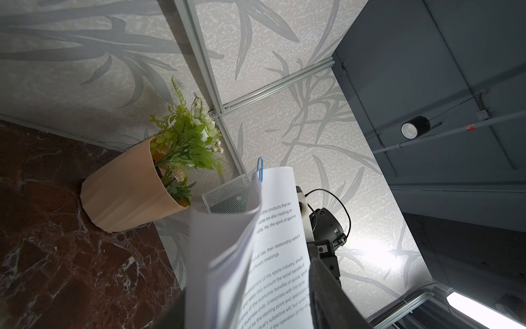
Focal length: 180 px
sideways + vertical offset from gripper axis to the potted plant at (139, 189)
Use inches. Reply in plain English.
The in-plane displacement from the gripper axis to the potted plant at (139, 189) amounts to 10.7 inches to the left and 5.7 inches down.
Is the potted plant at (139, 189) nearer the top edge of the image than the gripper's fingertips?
Yes.
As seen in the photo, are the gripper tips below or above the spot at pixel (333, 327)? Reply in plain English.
In the photo, the gripper tips are above the spot at pixel (333, 327).
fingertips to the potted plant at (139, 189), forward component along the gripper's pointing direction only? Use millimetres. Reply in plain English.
Ignoring sideways offset, the potted plant at (139, 189) is ahead of the fingertips along the gripper's pointing direction by 281 millimetres.
